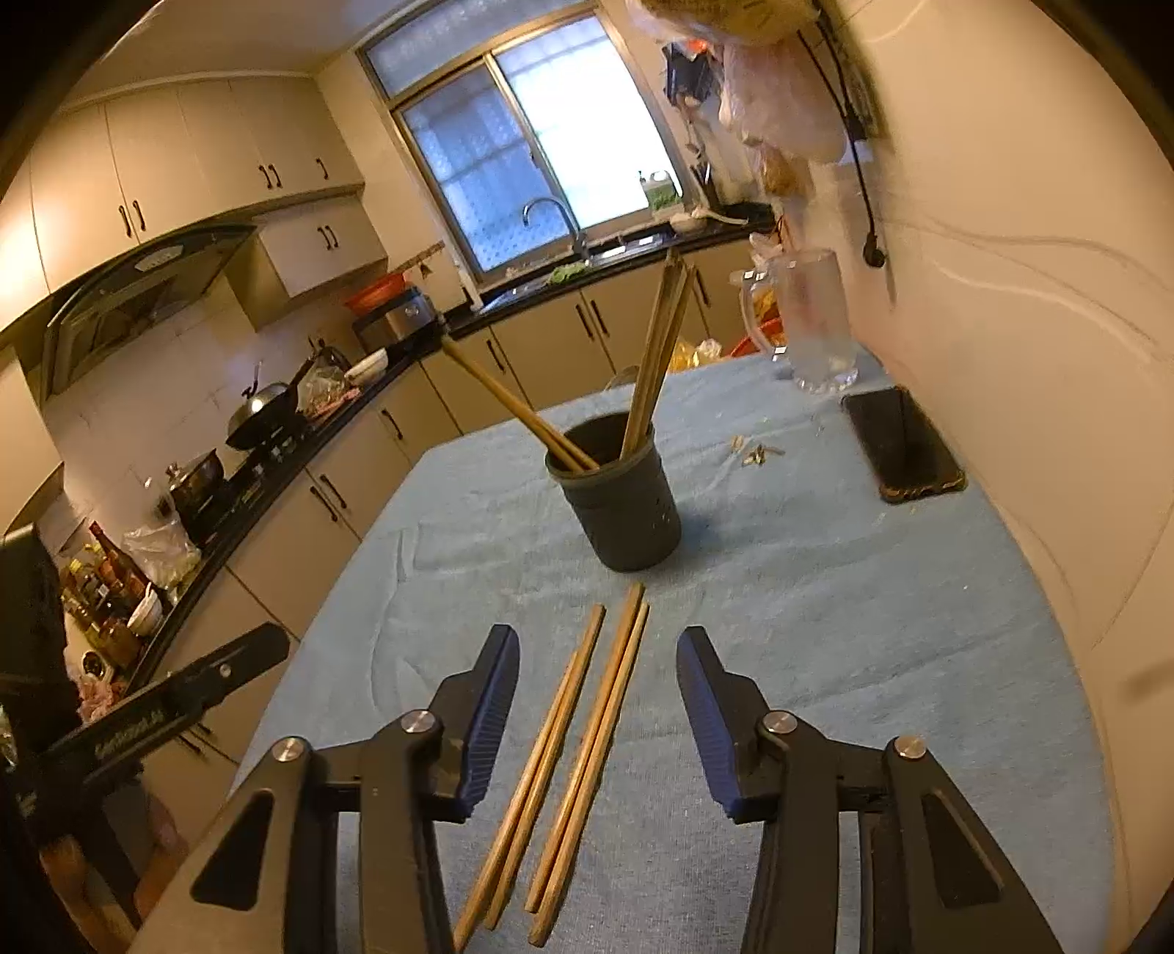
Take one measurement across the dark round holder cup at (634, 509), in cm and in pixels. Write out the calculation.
Actual size ≈ 12.3 cm
Endpoints: (584, 422), (663, 559)
Size in the image = √((663 - 584)² + (559 - 422)²) = 158 px
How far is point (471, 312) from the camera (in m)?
1.719
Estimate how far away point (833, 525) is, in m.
0.303
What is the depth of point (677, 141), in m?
1.381
